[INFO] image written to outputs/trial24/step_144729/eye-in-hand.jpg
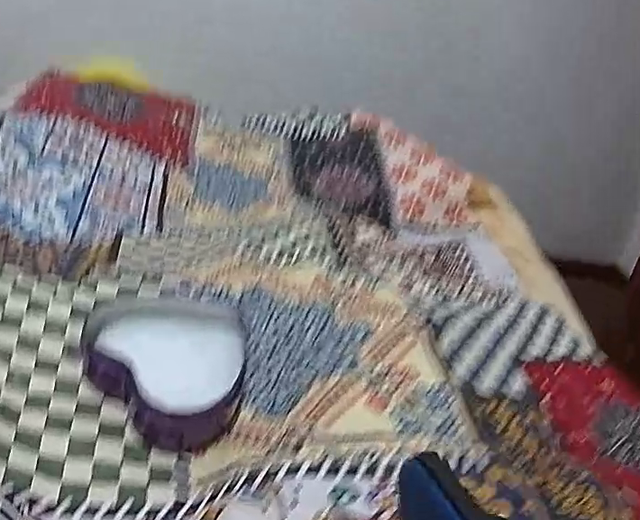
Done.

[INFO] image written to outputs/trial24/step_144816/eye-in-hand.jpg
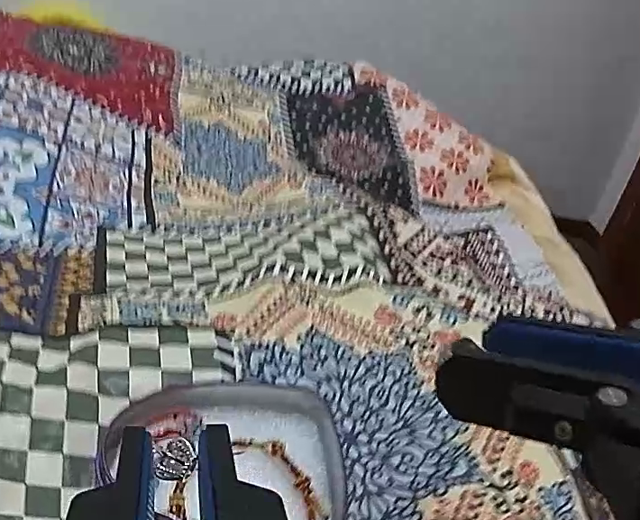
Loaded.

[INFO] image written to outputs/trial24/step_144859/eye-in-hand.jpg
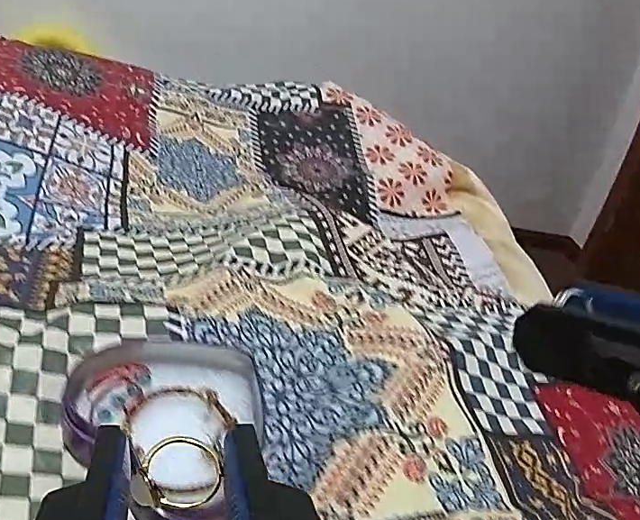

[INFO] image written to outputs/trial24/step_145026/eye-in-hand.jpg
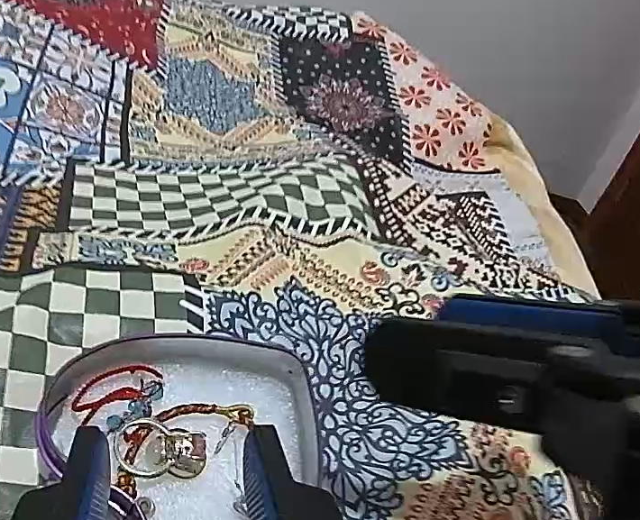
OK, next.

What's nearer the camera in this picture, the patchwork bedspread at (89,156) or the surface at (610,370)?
surface at (610,370)
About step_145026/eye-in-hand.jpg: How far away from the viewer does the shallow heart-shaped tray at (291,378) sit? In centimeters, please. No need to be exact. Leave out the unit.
21
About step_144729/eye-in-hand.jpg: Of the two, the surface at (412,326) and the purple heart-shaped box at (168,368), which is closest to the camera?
purple heart-shaped box at (168,368)
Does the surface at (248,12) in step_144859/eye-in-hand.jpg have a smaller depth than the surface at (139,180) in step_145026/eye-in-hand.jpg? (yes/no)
No.
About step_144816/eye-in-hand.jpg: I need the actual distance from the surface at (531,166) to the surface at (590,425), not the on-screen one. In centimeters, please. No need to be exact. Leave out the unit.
202
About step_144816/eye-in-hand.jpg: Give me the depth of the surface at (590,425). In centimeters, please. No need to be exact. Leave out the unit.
10
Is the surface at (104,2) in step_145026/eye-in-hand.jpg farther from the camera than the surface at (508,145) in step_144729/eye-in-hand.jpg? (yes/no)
No.
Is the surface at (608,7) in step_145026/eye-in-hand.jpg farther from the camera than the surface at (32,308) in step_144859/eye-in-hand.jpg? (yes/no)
Yes.
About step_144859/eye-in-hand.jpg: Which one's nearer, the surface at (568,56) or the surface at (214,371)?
surface at (214,371)
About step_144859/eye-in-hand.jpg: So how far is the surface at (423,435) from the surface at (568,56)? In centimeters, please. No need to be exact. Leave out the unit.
190
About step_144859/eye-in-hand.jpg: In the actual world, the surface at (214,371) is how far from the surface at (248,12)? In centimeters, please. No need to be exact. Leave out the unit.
129
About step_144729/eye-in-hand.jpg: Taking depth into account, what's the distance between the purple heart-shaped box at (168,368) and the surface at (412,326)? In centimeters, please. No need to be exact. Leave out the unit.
17
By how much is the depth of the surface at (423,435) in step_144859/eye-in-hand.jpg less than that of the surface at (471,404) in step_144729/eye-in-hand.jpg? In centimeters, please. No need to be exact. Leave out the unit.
6
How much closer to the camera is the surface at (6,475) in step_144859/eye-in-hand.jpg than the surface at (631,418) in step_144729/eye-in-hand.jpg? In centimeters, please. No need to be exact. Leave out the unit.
18
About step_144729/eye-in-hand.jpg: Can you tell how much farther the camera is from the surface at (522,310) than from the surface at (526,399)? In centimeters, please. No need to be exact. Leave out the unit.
11
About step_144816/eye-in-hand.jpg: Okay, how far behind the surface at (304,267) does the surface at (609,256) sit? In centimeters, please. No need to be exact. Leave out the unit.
170
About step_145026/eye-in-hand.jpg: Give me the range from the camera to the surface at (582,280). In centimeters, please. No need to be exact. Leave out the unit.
57
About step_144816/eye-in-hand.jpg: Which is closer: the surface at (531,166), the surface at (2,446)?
surface at (2,446)
